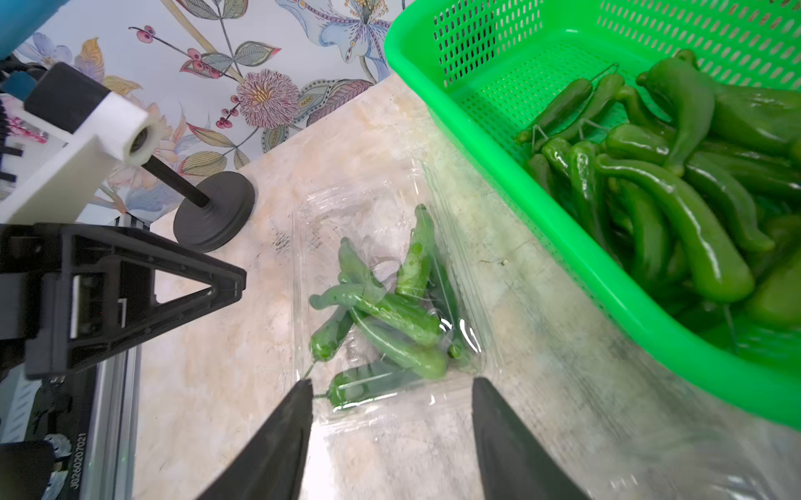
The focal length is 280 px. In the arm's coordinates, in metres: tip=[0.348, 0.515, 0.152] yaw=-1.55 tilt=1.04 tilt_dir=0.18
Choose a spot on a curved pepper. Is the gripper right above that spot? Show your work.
Curved pepper: at (721, 273)
Where the gripper would land: (440, 414)
Error right in the image: about 0.156 m
Error up in the image: about 0.055 m
Image right, in the arm's axes = (cos(yaw), sin(yaw)) = (cos(-1.55), sin(-1.55)) = (0.021, -1.000)
Image up, in the arm's axes = (-sin(yaw), cos(yaw)) = (1.000, 0.021)
Move = error right * image right + error up * image up = 0.156 * (0.021, -1.000) + 0.055 * (1.000, 0.021) = (0.058, -0.155) m
New position = tip + move = (0.348, 0.515) + (0.058, -0.155) = (0.406, 0.360) m
Length of the move = sqrt(0.058^2 + (-0.155)^2) = 0.165 m
Lined up (within 0.02 m)? 0.165 >= 0.02, so no
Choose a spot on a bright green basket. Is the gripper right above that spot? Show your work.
Bright green basket: at (488, 58)
Where the gripper would land: (440, 414)
Error right in the image: about 0.092 m
Error up in the image: about 0.341 m
Image right, in the arm's axes = (cos(yaw), sin(yaw)) = (cos(-1.55), sin(-1.55)) = (0.021, -1.000)
Image up, in the arm's axes = (-sin(yaw), cos(yaw)) = (1.000, 0.021)
Move = error right * image right + error up * image up = 0.092 * (0.021, -1.000) + 0.341 * (1.000, 0.021) = (0.343, -0.085) m
New position = tip + move = (0.348, 0.515) + (0.343, -0.085) = (0.691, 0.430) m
Length of the move = sqrt(0.343^2 + (-0.085)^2) = 0.353 m
Lined up (within 0.02 m)? 0.353 >= 0.02, so no
